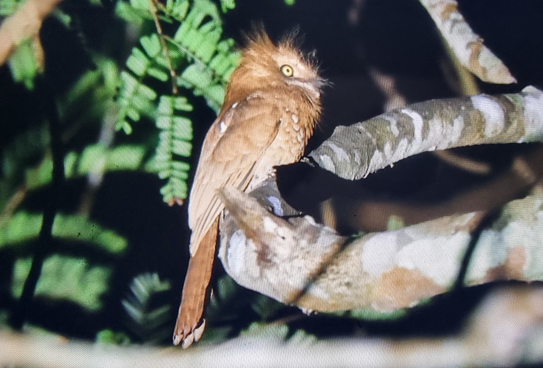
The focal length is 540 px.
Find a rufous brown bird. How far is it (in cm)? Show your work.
Location: (247, 152)
Endpoints: (173, 341), (292, 37)
Size in pixels = √((292 − 173)² + (341 − 37)²) = 326 px
Actual size ≈ 21.0 cm
Distance = focal length × actual size / size in pixels = 540 × 21.0 / 326 = 34.8 cm
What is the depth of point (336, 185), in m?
0.347
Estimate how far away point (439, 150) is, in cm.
35.3
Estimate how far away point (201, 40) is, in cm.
33.5
